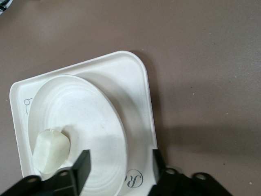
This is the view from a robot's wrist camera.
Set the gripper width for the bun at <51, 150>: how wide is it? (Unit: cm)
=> About 5.2 centimetres.
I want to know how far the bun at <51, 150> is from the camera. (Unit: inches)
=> About 9.1 inches.
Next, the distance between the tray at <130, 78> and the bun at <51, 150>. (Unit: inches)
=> About 6.3 inches.
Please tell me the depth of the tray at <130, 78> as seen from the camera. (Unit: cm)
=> About 20.2 centimetres.
